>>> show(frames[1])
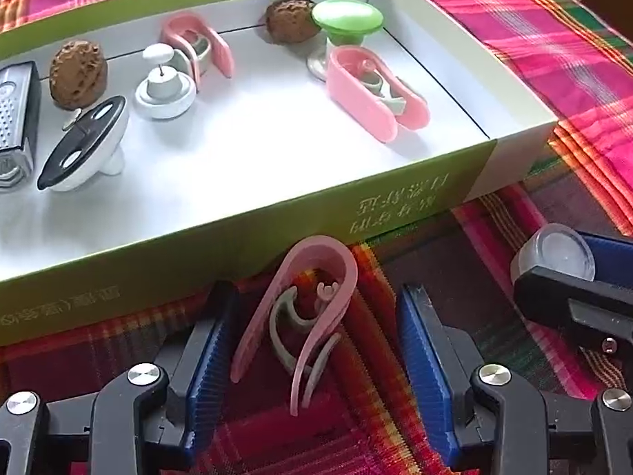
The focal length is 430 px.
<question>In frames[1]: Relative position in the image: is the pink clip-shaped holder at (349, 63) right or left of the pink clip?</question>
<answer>right</answer>
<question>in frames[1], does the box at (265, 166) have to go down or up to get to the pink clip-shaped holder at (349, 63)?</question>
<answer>up</answer>
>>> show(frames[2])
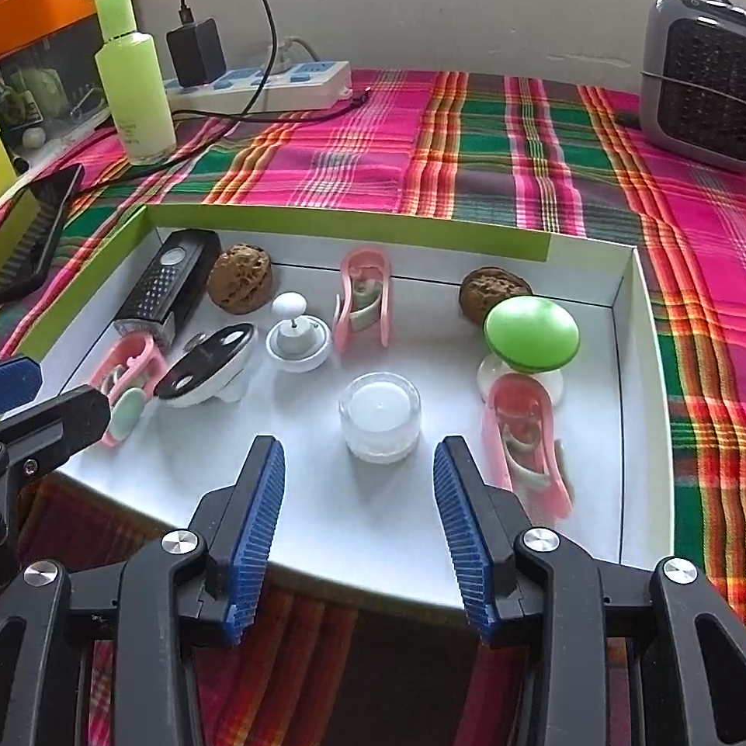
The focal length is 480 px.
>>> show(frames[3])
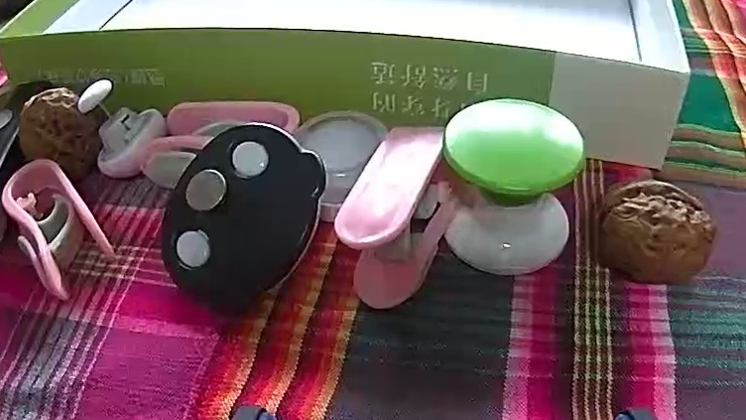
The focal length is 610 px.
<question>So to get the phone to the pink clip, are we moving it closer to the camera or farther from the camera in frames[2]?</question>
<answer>closer</answer>
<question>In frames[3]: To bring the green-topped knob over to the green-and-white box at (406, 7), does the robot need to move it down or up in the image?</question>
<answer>up</answer>
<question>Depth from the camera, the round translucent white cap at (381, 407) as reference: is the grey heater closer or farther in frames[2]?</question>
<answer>farther</answer>
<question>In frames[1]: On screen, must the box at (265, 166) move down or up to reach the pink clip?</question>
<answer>up</answer>
